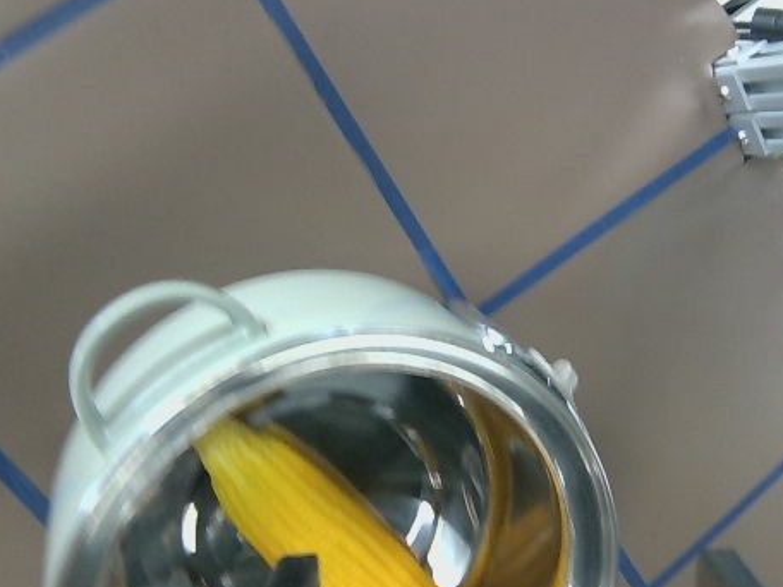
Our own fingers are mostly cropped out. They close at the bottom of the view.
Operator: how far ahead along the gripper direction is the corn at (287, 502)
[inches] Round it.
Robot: 7 in
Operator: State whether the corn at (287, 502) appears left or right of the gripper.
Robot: Left
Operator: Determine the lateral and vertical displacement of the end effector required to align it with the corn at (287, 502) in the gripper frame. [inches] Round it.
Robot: Left 3 in, down 2 in
